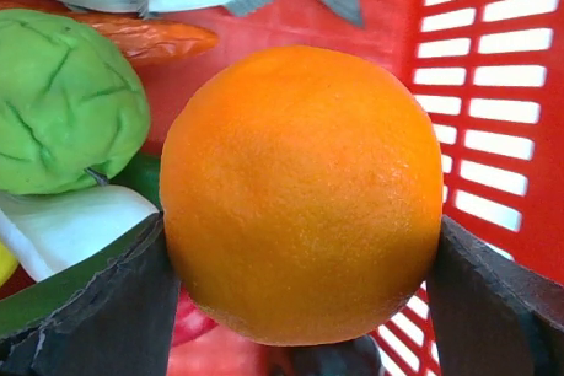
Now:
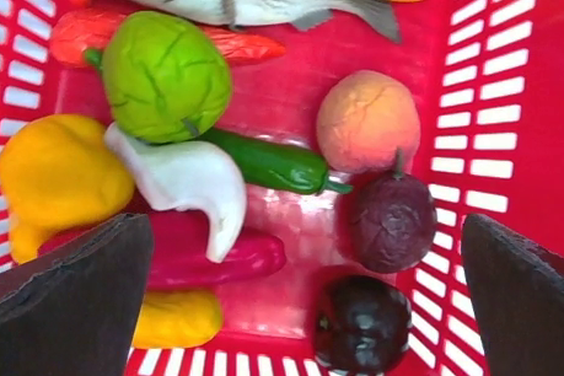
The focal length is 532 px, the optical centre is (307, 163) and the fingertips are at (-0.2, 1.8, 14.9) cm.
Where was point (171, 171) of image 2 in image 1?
[70, 238]
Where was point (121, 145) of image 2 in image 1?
out of view
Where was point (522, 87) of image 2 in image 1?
[536, 88]
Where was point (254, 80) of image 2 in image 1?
[177, 81]
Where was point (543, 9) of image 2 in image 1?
out of view
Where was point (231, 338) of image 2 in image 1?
out of view
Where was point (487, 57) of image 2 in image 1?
[480, 49]
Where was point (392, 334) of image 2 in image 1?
out of view
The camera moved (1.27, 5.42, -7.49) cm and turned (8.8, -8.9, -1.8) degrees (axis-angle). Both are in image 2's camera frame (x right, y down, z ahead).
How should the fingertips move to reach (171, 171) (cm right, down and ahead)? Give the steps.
In image 1: (70, 238)
Lens distortion: small
Without the rotation = (70, 238) rotated by (-8.8, 8.9, 1.8) degrees = (154, 311)
Shift in y = 311 - 171 = 140 px
Pixels from centre = 311 - 163 = 148 px
Depth = (focal length · move down - pixels from centre · move ahead) / shift = (532 · 5.42 - 148 · (-7.49)) / 140 = (2883.44 - (-1108.52)) / 140 = 3991.96 / 140 = 28.5 cm
Right of the camera = (x - centre x) · depth / focal length = (171 - 307) · 28.5 / 532 = -7.3 cm
Down from the camera = (y - centre y) · depth / focal length = (171 - 163) · 28.5 / 532 = 0.4 cm
From the fingertips = (right, down, depth) - fingertips = (-7.3, 0.4, 28.5) - (-0.2, 1.8, 14.9) = (-7.1, -1.4, 13.6) cm
Would closing now pinch that exact spot? no
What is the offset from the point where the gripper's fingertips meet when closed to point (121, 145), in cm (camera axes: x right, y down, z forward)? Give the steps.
In image 1: out of view, so can't triangulate
Depth ≈ 27.6 cm
Right of the camera = (x - centre x) · depth / focal length = (121 - 307) · 27.6 / 532 = -9.6 cm
Down from the camera = (y - centre y) · depth / focal length = (145 - 163) · 27.6 / 532 = -0.9 cm
From the fingertips = (right, down, depth) - fingertips = (-9.6, -0.9, 27.6) - (-0.2, 1.8, 14.9) = (-9.4, -2.7, 12.7) cm
Would closing now pinch that exact spot? no
